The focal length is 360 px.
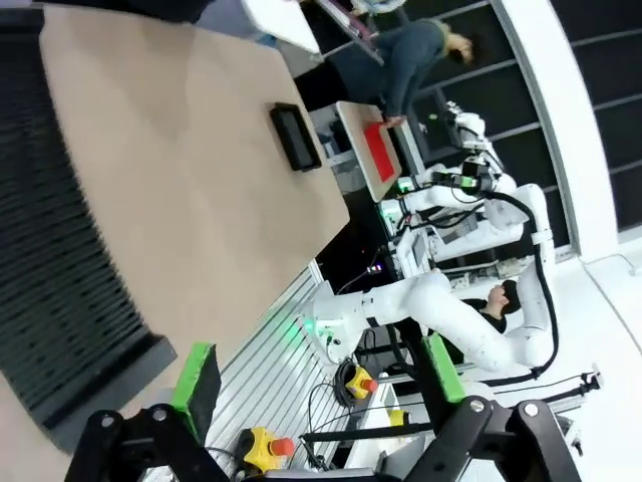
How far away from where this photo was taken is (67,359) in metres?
0.278

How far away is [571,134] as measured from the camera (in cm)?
368.0

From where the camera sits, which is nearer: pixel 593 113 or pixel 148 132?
pixel 148 132

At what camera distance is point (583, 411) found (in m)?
1.988

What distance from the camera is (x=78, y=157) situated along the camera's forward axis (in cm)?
36.8

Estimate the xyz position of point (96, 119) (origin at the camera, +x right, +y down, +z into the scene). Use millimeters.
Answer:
(-299, -169, 401)

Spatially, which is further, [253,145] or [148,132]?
[253,145]

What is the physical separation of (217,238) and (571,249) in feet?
17.093

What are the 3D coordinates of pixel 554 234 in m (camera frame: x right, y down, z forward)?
(3.248, -0.167, 4.326)

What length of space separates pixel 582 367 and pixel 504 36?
391.4 centimetres

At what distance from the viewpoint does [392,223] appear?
2087 millimetres

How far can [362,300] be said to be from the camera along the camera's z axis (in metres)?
1.008

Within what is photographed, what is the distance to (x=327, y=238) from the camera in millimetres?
958

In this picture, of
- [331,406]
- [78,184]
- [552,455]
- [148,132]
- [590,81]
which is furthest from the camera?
[590,81]

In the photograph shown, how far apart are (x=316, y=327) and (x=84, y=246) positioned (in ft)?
2.454

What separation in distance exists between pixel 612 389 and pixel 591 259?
8.757 feet

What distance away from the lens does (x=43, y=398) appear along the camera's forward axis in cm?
24.1

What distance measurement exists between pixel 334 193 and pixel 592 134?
4.427m

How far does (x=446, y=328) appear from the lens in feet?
2.871

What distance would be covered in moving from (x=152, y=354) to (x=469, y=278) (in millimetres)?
5018

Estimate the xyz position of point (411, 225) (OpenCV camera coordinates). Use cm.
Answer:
(63.8, -14.7, 248.3)

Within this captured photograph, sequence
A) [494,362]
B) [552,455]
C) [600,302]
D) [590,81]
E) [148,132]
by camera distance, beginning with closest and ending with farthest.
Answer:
[552,455] < [148,132] < [494,362] < [600,302] < [590,81]

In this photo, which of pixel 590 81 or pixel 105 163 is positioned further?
pixel 590 81
